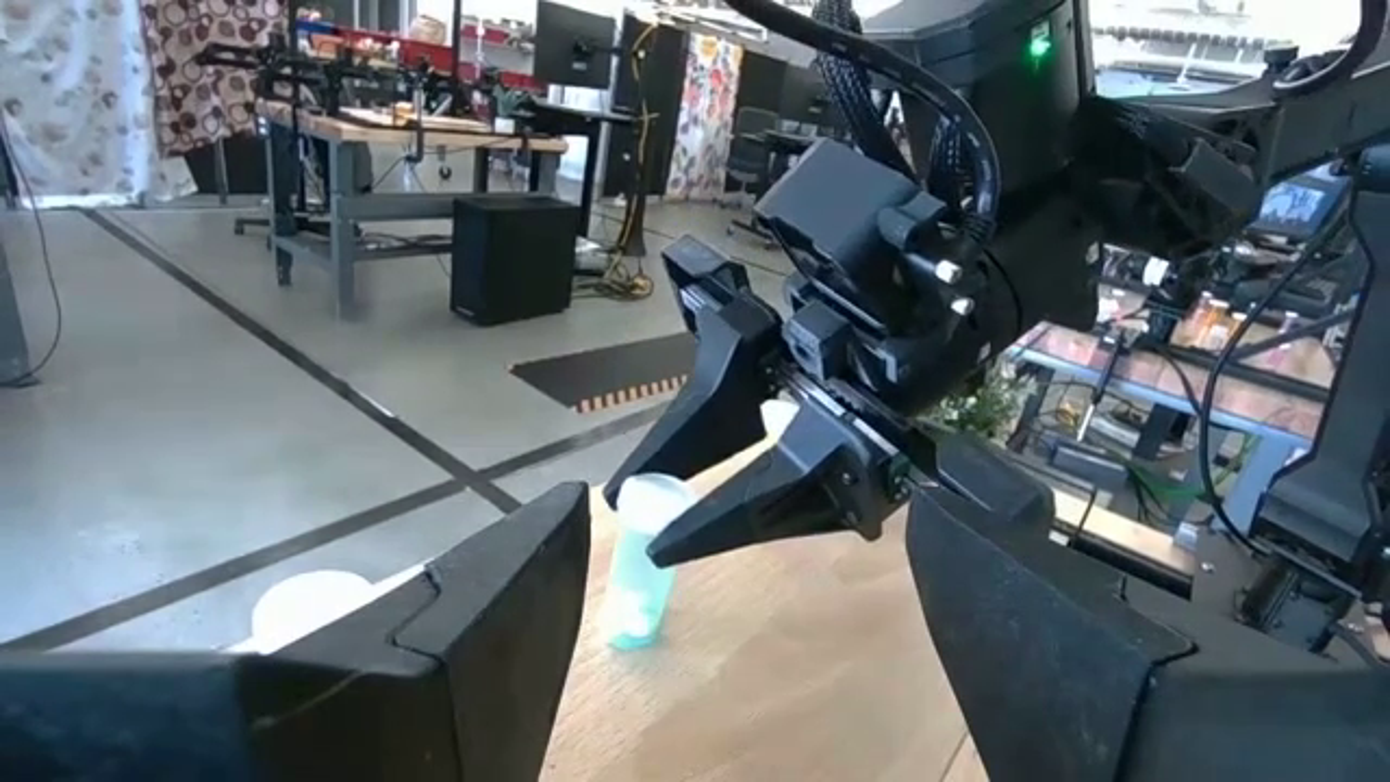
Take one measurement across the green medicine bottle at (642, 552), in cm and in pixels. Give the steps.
Real size ≈ 6.7 cm
Edges: (617, 649), (663, 475)
Apparent size = √((663 - 617)² + (649 - 475)²) = 180 px
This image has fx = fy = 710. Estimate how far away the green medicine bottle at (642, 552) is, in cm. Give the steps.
Depth = focal length × real size / apparent size = 710 × 6.7 / 180 = 26.4 cm
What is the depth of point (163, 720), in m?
0.034
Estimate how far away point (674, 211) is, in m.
6.016
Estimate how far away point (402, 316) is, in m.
3.274
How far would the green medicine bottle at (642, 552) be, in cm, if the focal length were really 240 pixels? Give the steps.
Depth = focal length × real size / apparent size = 240 × 6.7 / 180 = 8.9 cm
